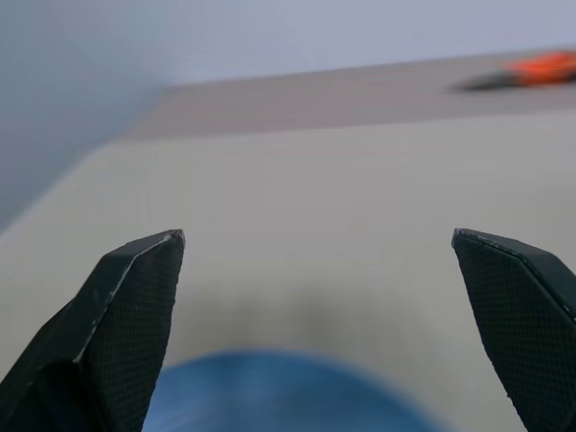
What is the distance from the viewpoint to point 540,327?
68 millimetres

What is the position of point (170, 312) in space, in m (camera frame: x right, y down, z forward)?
(-0.028, 0.023, 0.092)

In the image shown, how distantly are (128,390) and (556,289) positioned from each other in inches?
3.00

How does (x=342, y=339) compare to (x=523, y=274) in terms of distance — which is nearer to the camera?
(x=523, y=274)

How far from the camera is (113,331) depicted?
64 mm

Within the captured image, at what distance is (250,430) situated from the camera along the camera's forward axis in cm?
15.2

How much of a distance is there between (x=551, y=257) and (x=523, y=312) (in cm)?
1.3

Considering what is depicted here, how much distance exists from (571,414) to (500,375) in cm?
2.0

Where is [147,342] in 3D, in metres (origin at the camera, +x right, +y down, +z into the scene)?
(-0.028, 0.025, 0.076)

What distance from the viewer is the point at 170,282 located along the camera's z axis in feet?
0.304

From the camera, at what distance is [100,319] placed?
0.061 metres

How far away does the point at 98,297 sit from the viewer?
65 millimetres

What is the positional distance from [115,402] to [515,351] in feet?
0.242

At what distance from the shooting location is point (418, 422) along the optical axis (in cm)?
13.1

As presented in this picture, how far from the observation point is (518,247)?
0.261 feet

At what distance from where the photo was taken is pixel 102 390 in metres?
0.060

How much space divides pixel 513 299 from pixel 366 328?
11.4 centimetres

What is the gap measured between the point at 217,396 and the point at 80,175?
1.070 feet

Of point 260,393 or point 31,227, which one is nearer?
point 260,393

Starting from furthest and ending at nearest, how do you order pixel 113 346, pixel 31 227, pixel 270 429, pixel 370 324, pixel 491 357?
pixel 31 227
pixel 370 324
pixel 270 429
pixel 491 357
pixel 113 346

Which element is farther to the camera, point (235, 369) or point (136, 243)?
point (235, 369)

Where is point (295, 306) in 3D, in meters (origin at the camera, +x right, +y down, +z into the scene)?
(0.004, 0.048, 0.205)

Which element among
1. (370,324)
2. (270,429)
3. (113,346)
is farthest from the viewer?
(370,324)
